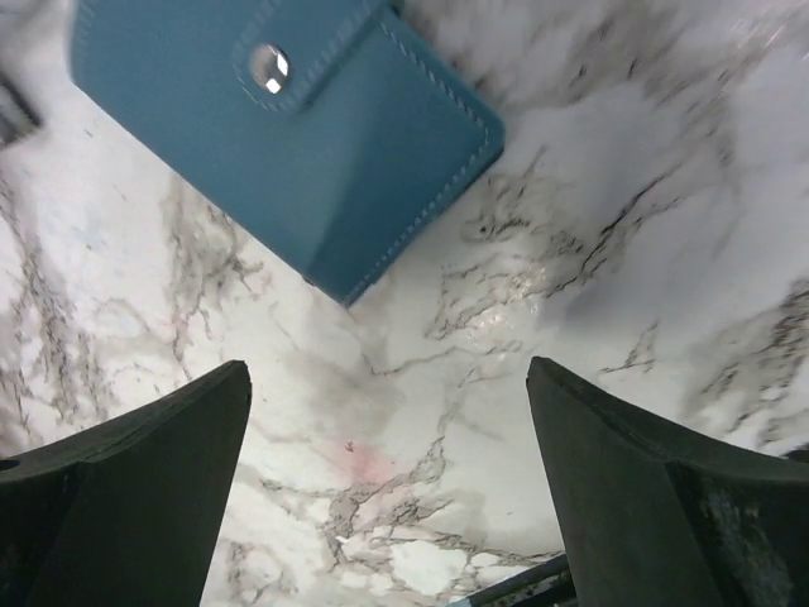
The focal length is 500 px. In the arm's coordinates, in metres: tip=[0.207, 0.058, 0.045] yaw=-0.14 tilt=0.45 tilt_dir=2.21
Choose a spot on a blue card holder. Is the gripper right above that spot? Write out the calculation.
Blue card holder: at (310, 114)
Going straight down, the gripper lands at: (418, 317)
Gap right in the image ≈ -0.020 m
Gap up in the image ≈ 0.071 m
Image right, in the arm's axes = (cos(yaw), sin(yaw)) = (cos(-0.14), sin(-0.14)) = (0.990, -0.140)
Image up, in the arm's axes = (-sin(yaw), cos(yaw)) = (0.140, 0.990)
Move = gap right × image right + gap up × image up = -0.020 × (0.990, -0.140) + 0.071 × (0.140, 0.990) = (-0.010, 0.073) m
Goal = tip + move = (0.207, 0.058) + (-0.010, 0.073) = (0.197, 0.131) m
Length of the move = √((-0.010)² + 0.073²) = 0.074 m
Lined up (within 0.02 m)? 0.074 ≥ 0.02, so no
